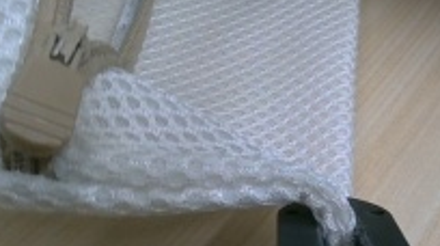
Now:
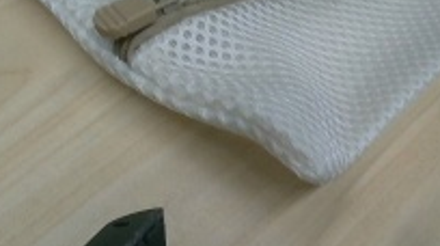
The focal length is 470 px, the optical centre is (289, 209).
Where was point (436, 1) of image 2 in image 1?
[287, 100]
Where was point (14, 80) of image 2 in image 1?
out of view
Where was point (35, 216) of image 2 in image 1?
out of view
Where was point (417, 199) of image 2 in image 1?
out of view
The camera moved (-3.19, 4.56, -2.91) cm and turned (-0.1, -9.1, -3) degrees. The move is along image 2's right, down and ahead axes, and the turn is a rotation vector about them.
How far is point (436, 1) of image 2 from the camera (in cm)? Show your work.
Same point in image 1: (287, 100)
Lens distortion: small
With the camera's turn undone = (287, 100) rotated by (0.1, 9.1, 3) degrees = (368, 100)
Shift in y = 100 − 1 = 99 px
Pixels from centre = 100 − 209 = -109 px
Depth = (focal length × move down − pixels from centre × move ahead) ÷ shift = (470 × 4.56 − (-109) × (-2.91)) ÷ 99 = (2143.2 − 317.19) ÷ 99 = 1826.01 ÷ 99 = 18.4 cm
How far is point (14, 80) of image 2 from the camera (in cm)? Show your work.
Same point in image 1: out of view, so can't triangulate
Estimated depth ≈ 14.3 cm
